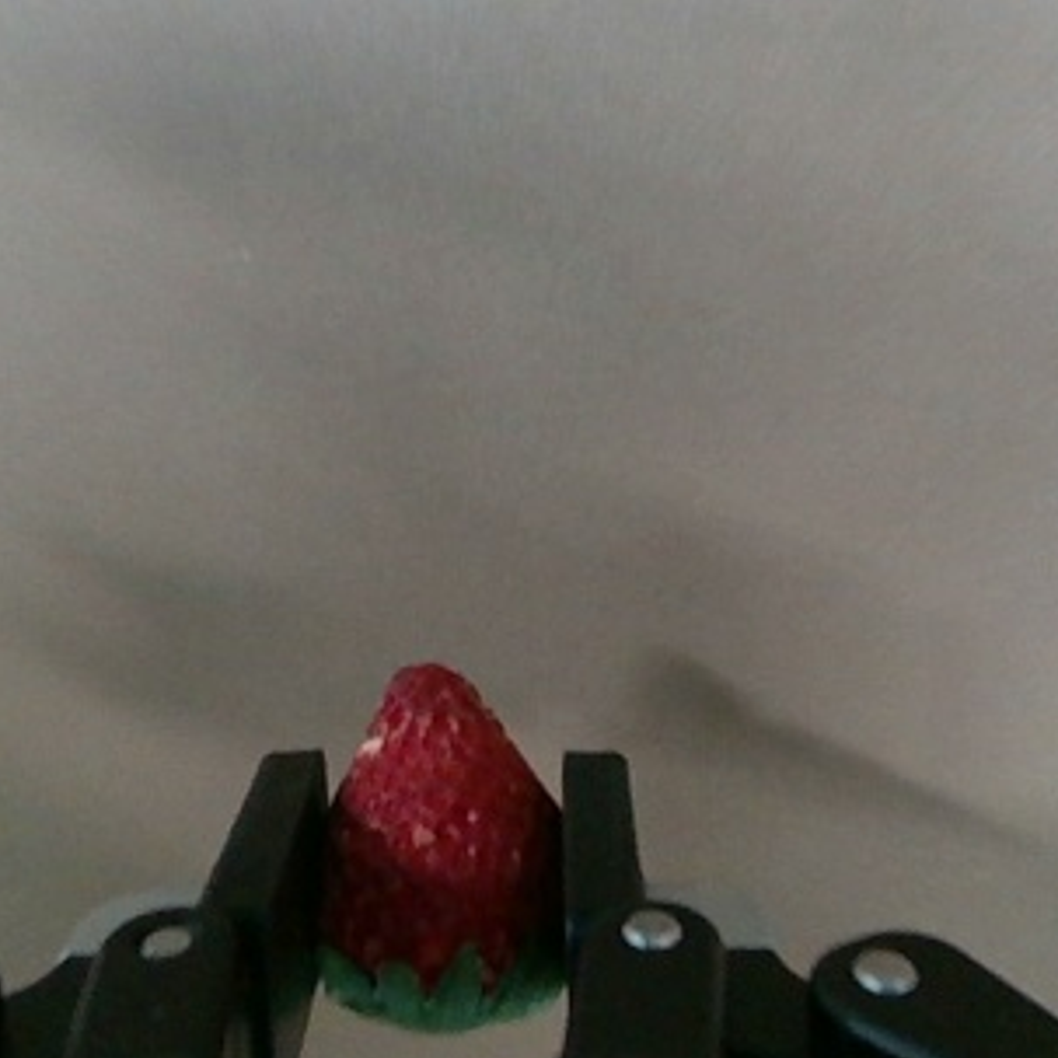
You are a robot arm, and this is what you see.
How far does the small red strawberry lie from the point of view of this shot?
137 mm

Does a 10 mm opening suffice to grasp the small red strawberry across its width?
No

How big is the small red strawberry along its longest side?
37 mm

